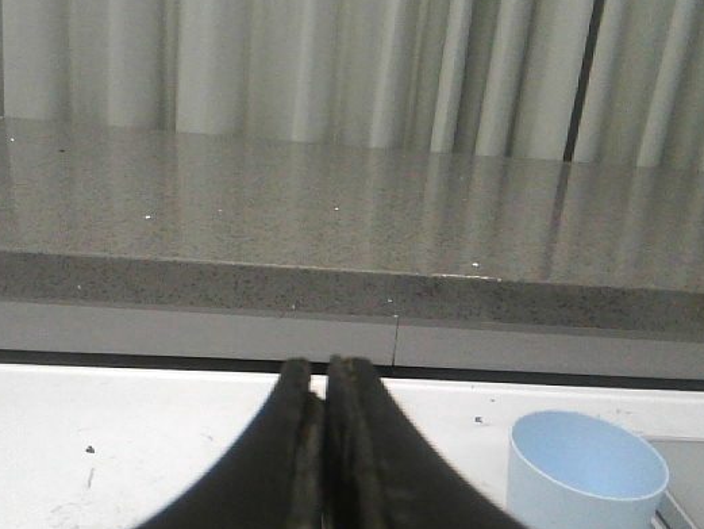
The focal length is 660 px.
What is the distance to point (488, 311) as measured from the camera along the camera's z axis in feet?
1.815

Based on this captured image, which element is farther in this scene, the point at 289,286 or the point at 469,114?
the point at 469,114

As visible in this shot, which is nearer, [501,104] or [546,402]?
[546,402]

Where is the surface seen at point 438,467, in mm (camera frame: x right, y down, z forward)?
(10, 24, 81)

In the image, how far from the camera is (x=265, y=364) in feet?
1.842

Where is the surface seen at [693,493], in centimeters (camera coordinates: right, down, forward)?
(20.0, 13.4, 40.0)

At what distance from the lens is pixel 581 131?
103.9cm

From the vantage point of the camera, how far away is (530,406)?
54.6 cm

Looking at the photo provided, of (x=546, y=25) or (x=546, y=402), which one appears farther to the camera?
(x=546, y=25)

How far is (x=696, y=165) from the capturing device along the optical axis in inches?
42.96

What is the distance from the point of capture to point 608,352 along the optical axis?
0.586 m

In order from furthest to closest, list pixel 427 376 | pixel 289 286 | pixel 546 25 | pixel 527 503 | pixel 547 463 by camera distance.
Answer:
pixel 546 25, pixel 427 376, pixel 289 286, pixel 547 463, pixel 527 503

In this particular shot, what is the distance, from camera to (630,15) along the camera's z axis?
38.76 inches

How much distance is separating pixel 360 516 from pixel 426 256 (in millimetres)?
512

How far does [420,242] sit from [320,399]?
51.0 centimetres

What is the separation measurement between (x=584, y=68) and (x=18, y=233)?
83.0 cm

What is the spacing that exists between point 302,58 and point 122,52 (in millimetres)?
266

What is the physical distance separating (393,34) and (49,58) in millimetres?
515

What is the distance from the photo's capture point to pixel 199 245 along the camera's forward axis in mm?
550

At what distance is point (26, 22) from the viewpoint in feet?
3.128

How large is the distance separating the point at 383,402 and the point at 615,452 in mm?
319

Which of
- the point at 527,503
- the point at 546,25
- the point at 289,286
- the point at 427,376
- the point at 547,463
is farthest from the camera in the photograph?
the point at 546,25

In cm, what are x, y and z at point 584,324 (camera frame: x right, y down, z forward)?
(19.5, 5.0, 56.5)
